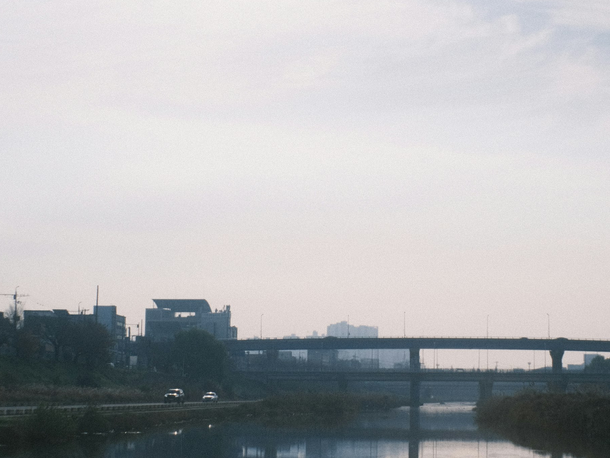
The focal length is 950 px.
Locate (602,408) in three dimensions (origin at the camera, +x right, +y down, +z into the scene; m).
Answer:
(14.77, 8.91, 45.79)

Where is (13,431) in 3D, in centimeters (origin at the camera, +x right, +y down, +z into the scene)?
(-1156, 811, 3902)

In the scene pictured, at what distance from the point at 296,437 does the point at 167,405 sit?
24100 mm

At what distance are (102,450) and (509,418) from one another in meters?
38.5

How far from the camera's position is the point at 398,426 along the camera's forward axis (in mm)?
75301

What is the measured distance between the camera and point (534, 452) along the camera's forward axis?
1605 inches

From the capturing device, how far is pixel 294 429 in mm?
63252

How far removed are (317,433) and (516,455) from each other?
22.3m

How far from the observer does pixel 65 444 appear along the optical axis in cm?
4141

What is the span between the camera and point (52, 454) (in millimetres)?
36537

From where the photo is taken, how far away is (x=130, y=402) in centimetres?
7985

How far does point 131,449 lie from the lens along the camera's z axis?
134 feet

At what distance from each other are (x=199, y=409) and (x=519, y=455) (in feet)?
129

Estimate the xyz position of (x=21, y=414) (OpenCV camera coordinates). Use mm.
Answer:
(-13986, 9228, 48412)

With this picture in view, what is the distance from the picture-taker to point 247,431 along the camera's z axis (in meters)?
58.4

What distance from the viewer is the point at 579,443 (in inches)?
1737
